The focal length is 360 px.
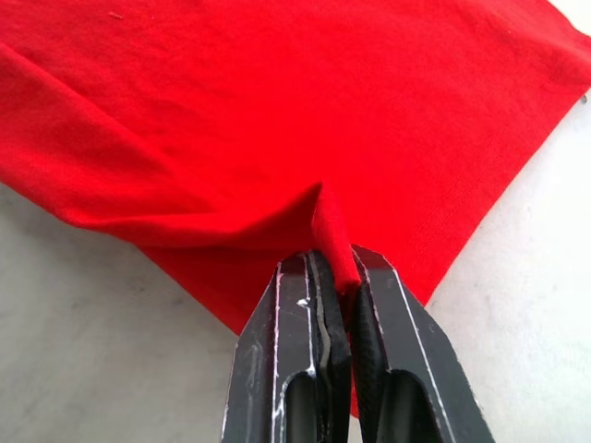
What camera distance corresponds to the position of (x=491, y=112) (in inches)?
6.29

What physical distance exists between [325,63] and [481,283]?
0.361 feet

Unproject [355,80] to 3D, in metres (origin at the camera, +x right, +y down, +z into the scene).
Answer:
(0.026, -0.060, 0.155)

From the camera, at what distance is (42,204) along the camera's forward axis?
4.40 inches

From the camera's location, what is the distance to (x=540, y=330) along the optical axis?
0.421 ft

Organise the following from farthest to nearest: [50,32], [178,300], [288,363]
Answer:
1. [50,32]
2. [178,300]
3. [288,363]

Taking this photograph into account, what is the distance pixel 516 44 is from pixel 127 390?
221 millimetres

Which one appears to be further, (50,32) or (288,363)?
(50,32)

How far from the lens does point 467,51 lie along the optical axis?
0.170 metres

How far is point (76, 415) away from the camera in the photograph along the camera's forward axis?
0.319 ft

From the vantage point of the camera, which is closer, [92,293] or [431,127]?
[92,293]

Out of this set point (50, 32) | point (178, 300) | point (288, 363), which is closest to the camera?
point (288, 363)

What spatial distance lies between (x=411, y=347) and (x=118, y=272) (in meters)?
0.093

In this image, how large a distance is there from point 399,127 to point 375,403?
117 mm

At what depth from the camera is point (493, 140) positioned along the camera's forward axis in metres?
0.154

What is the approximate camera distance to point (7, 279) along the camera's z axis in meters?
0.107

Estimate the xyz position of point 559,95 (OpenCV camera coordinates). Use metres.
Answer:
(0.129, -0.061, 0.173)

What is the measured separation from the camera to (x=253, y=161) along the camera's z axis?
0.133 m

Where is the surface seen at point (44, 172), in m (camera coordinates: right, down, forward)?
(-0.081, -0.015, 0.115)

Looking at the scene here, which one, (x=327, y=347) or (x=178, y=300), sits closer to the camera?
(x=327, y=347)

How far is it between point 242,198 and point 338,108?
6.0 centimetres

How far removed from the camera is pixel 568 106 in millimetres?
174

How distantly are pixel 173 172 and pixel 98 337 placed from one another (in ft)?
0.186
